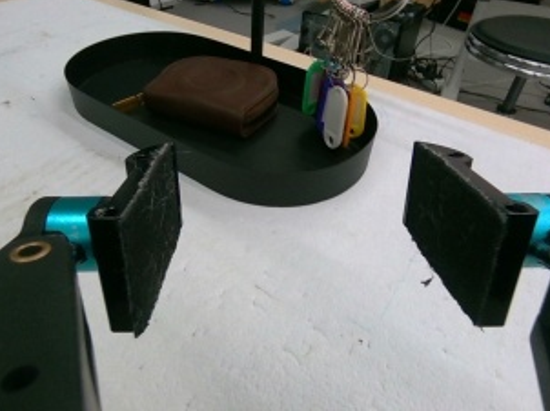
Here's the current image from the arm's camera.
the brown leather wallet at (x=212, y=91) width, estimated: 109 mm
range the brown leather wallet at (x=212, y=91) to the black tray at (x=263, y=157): 74 mm
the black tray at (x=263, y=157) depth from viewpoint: 311 mm
